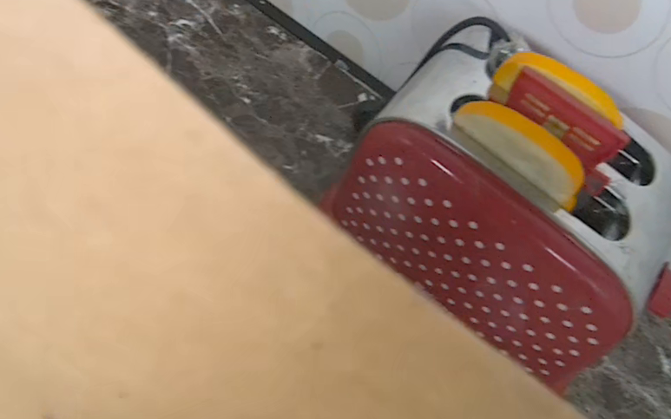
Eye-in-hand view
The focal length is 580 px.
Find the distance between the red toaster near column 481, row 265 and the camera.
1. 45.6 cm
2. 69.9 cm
1. 45.6 cm
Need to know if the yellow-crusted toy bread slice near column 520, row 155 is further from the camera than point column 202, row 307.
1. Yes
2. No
1. Yes
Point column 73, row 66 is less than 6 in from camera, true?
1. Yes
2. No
1. Yes
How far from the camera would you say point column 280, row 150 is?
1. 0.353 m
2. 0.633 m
2. 0.633 m
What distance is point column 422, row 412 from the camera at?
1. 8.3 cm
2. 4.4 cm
1. 8.3 cm
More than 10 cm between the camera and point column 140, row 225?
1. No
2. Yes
1. No
